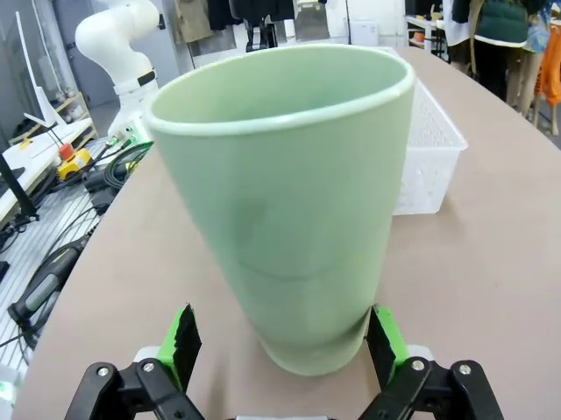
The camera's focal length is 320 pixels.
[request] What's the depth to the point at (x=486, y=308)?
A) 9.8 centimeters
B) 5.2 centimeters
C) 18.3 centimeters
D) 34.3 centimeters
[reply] C) 18.3 centimeters
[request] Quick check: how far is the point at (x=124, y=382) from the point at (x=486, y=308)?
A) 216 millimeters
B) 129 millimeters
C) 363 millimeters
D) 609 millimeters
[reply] A) 216 millimeters
